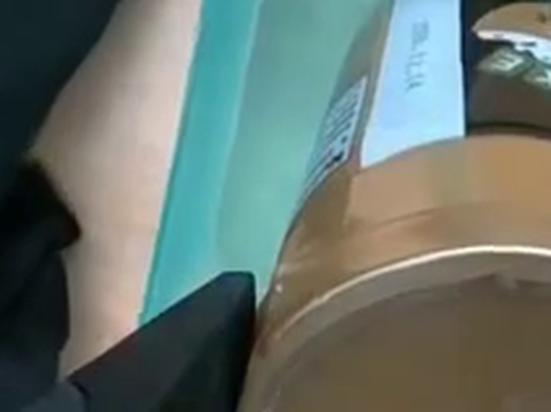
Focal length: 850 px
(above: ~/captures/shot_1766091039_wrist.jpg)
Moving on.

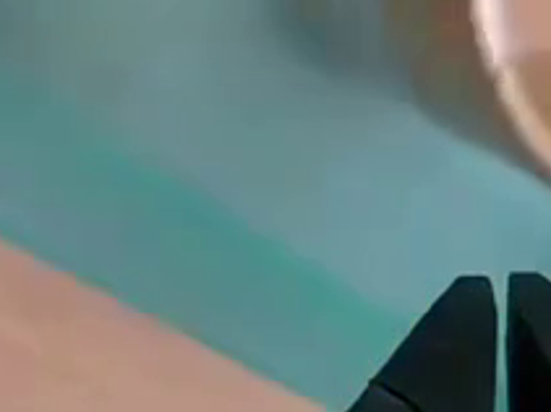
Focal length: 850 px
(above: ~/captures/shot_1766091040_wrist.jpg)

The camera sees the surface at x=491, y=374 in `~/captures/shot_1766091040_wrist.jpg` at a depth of 2.9 inches.
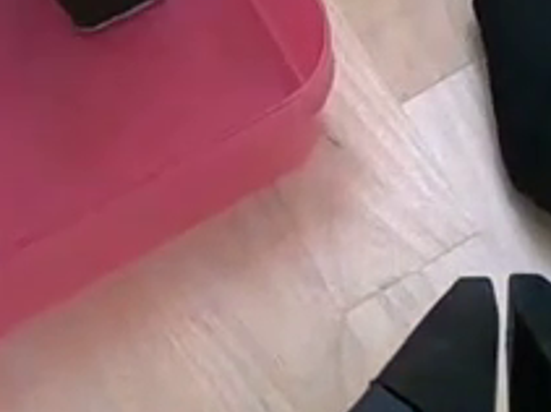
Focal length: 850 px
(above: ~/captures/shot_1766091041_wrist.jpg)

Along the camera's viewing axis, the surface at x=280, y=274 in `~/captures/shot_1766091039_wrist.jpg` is 3.8 inches out.
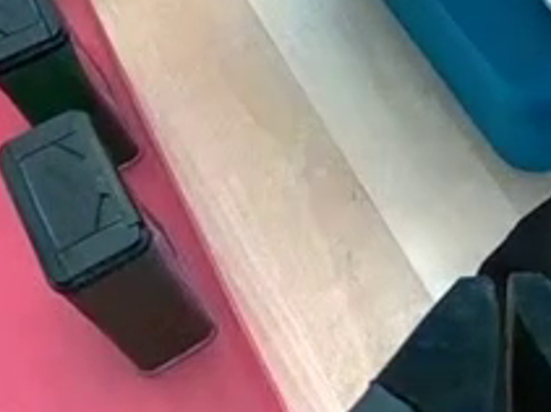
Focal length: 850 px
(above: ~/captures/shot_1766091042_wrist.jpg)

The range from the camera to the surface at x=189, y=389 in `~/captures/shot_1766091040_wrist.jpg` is 8.3 inches.
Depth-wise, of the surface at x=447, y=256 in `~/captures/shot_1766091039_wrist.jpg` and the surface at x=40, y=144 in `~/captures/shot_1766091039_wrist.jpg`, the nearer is the surface at x=447, y=256 in `~/captures/shot_1766091039_wrist.jpg`.
